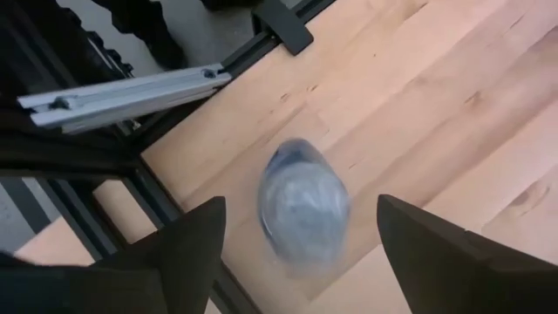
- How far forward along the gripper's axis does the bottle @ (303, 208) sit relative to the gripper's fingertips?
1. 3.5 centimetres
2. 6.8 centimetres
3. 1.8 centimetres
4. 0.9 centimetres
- 2
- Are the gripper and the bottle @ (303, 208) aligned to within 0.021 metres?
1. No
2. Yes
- 1
